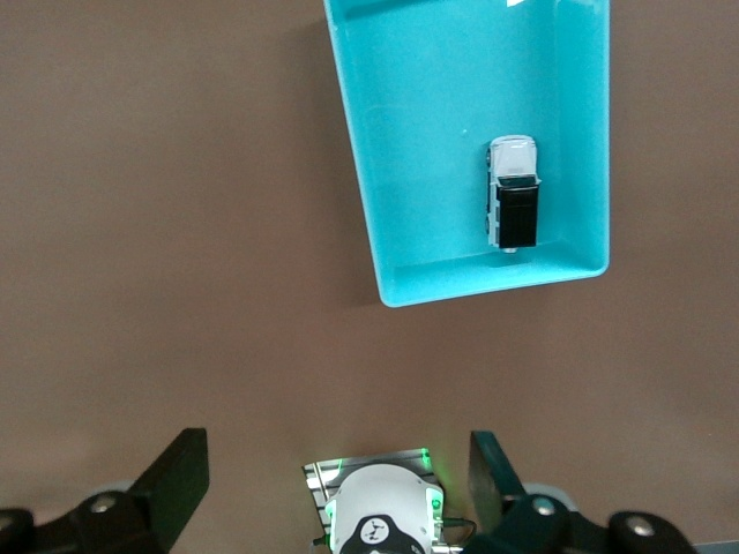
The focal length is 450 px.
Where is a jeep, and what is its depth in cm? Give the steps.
Location: (514, 208)
Opposite edges: (513, 135), (513, 252)
Size in the image = 252 - 135 = 117 px
Real size: about 13.0 cm
Depth = focal length * real size / size in the image = 450 * 13.0 / 117 = 50.0 cm
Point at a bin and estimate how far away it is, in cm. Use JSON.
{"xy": [439, 115], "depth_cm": 51.3}
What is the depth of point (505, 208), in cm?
49.7
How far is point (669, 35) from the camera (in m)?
0.47
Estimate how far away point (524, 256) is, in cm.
54.7
